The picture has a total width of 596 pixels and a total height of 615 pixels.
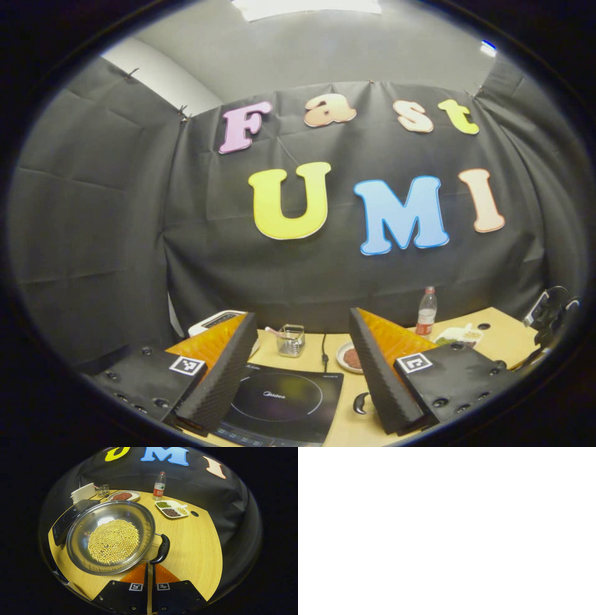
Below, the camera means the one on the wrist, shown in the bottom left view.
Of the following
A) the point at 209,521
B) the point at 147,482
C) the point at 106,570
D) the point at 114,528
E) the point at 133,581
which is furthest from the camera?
the point at 147,482

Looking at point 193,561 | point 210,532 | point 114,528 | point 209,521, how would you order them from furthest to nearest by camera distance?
point 209,521 → point 210,532 → point 114,528 → point 193,561

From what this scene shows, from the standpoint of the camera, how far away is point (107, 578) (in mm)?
139

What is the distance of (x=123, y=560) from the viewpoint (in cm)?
16.6

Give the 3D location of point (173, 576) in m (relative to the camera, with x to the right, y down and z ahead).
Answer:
(0.035, 0.071, 0.086)

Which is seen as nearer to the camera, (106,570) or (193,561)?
(106,570)

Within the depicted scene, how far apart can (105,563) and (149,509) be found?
32.2 cm

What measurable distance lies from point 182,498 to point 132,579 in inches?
22.88

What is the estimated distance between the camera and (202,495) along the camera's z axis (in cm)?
35.9

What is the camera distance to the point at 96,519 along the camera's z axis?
228 mm

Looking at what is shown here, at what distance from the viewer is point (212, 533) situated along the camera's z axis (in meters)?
0.275

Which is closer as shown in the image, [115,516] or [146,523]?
[146,523]

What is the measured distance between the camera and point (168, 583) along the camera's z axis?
0.066 m

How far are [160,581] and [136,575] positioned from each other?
3.7cm

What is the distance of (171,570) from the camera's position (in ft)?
0.565

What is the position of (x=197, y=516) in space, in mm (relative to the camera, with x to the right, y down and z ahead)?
(272, -106, 352)

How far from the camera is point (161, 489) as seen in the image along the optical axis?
354mm

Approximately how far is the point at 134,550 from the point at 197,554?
203 millimetres

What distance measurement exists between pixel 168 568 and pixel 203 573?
13.0 centimetres

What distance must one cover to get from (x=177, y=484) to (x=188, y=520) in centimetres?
32.1

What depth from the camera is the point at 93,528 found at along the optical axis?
21.8cm

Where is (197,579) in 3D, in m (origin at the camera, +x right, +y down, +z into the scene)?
(0.143, 0.157, 0.145)
